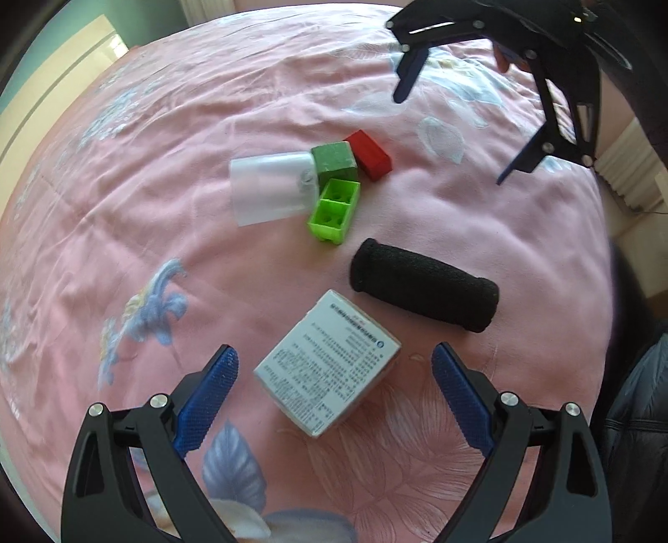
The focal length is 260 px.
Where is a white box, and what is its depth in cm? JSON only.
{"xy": [328, 364], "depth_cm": 10.6}
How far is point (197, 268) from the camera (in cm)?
16.5
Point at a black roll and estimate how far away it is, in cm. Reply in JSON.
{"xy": [424, 286], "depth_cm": 13.1}
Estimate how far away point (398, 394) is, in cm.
13.7
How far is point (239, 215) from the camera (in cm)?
15.4
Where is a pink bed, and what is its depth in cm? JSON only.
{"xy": [125, 201], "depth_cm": 19.7}
